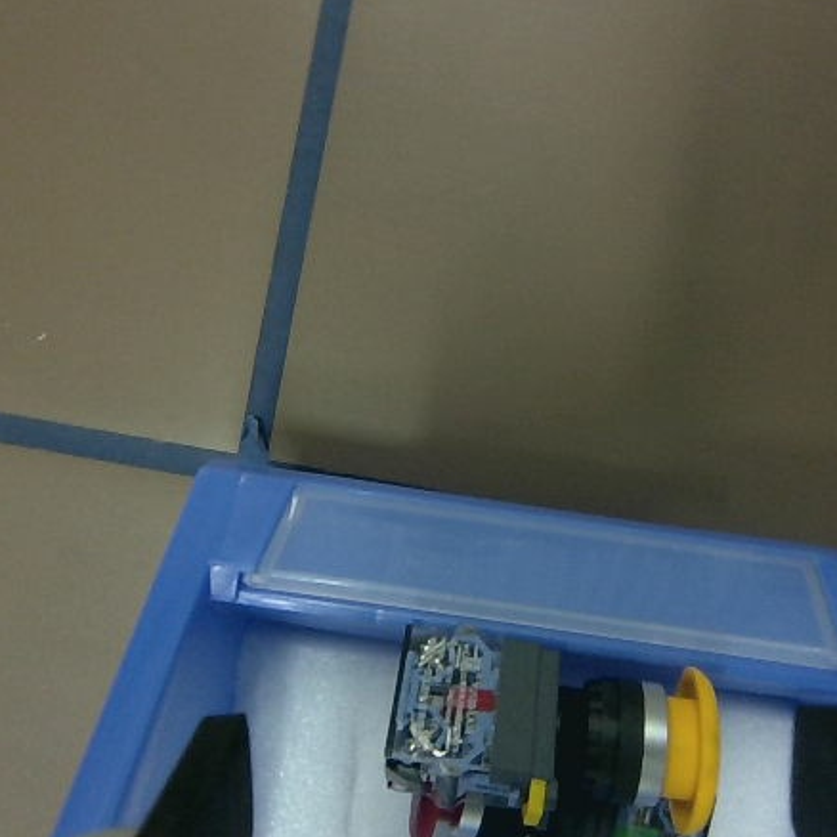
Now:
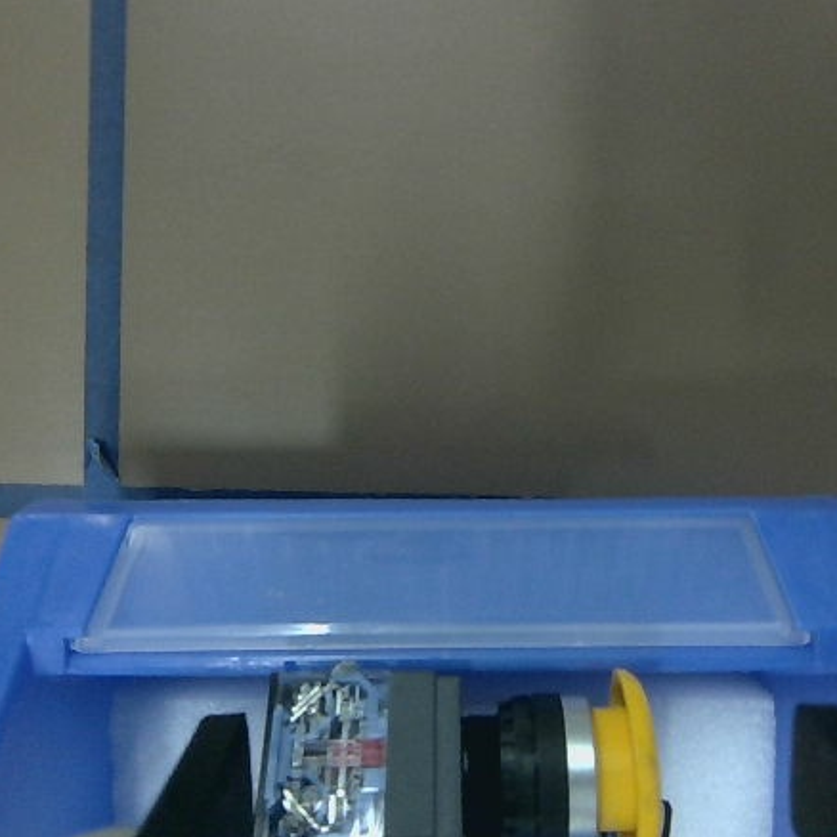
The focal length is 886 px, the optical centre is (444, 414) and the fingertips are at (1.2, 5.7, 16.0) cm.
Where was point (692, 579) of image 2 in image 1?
[758, 604]
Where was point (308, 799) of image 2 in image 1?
[430, 729]
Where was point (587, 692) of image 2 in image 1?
[662, 682]
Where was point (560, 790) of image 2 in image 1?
[636, 754]
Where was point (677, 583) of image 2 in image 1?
[745, 605]
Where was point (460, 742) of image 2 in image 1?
[557, 703]
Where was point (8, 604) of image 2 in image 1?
[195, 537]
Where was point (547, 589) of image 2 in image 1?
[634, 593]
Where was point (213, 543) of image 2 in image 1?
[363, 514]
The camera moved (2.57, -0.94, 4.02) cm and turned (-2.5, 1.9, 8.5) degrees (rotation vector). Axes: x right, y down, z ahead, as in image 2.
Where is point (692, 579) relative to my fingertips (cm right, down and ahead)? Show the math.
In image 1: (758, 604)
Lens distortion: small
With the camera's turn undone = (758, 604) rotated by (2.5, -1.9, -8.5) degrees = (745, 517)
Shift in y = 517 - 579 = -62 px
Pixels from centre = 517 - 414 = 103 px
Depth = (focal length × move down - pixels from centre × move ahead) / shift = (886 × (-0.94) - 103 × 4.02) / (-62) = (-832.84 - 414.06) / (-62) = -1246.9 / (-62) = 20.1 cm
Right of the camera = (x - centre x) × depth / focal length = (692 - 444) × 20.1 / 886 = 5.6 cm
Down from the camera = (y - centre y) × depth / focal length = (579 - 414) × 20.1 / 886 = 3.7 cm
From the fingertips = (right, down, depth) - fingertips = (5.6, 3.7, 20.1) - (1.2, 5.7, 16.0) = (4.4, -2.0, 4.1) cm
Between the fingers? no
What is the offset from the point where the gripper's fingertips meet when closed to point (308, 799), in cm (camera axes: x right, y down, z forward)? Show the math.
In image 1: (430, 729)
Lens distortion: small
With the camera's turn undone = (430, 729) rotated by (2.5, -1.9, -8.5) degrees = (444, 687)
Shift in x = 444 - 308 = 136 px
Pixels from centre = 444 - 444 = 0 px
Depth = (focal length × move right - pixels from centre × move ahead) / shift = (886 × 2.57 - 0 × 4.02) / 136 = (2277.02 - 0) / 136 = 2277.02 / 136 = 16.7 cm
Right of the camera = (x - centre x) × depth / focal length = (308 - 444) × 16.7 / 886 = -2.6 cm
Down from the camera = (y - centre y) × depth / focal length = (799 - 414) × 16.7 / 886 = 7.3 cm
From the fingertips = (right, down, depth) - fingertips = (-2.6, 7.3, 16.7) - (1.2, 5.7, 16.0) = (-3.8, 1.6, 0.7) cm
Between the fingers? maybe
